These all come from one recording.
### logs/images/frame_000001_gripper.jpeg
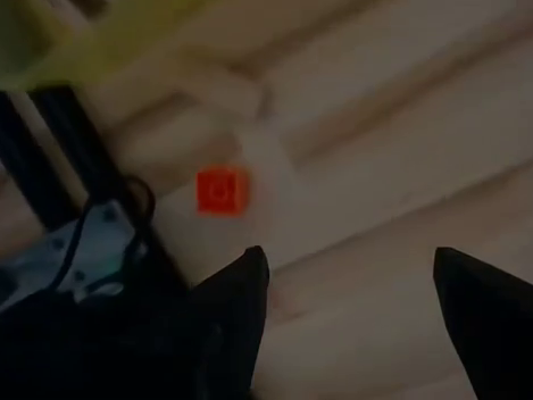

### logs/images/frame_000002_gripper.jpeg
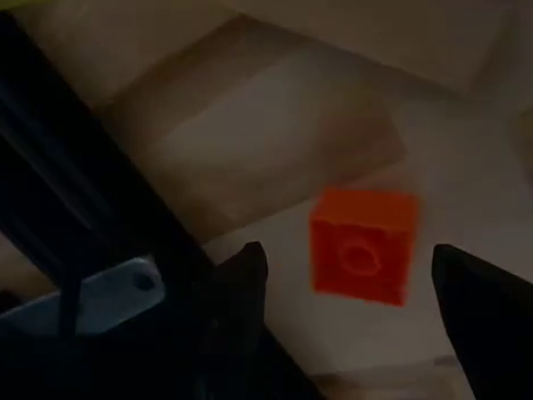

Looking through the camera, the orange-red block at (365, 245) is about 111 mm away.
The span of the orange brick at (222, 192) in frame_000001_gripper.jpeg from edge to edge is 39 mm.
